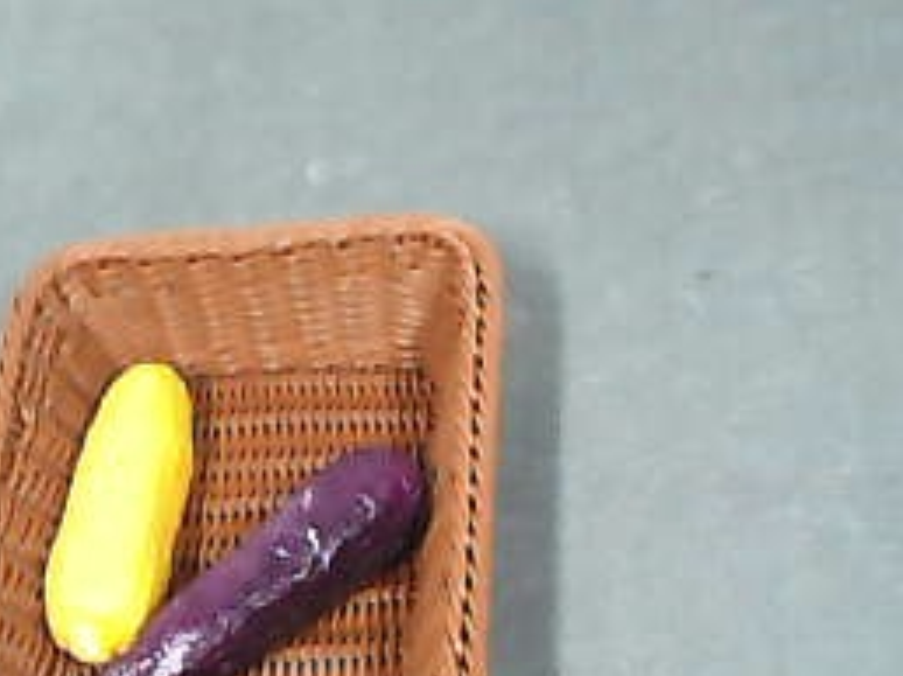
What would you say the width of the yellow corn near <103, 569> is?
About 0.041m
Depth-wise, which is further back, the purple eggplant near <344, 530> or the basket near <320, 341>?
The basket
The yellow corn near <103, 569> — depth?
About 0.547m
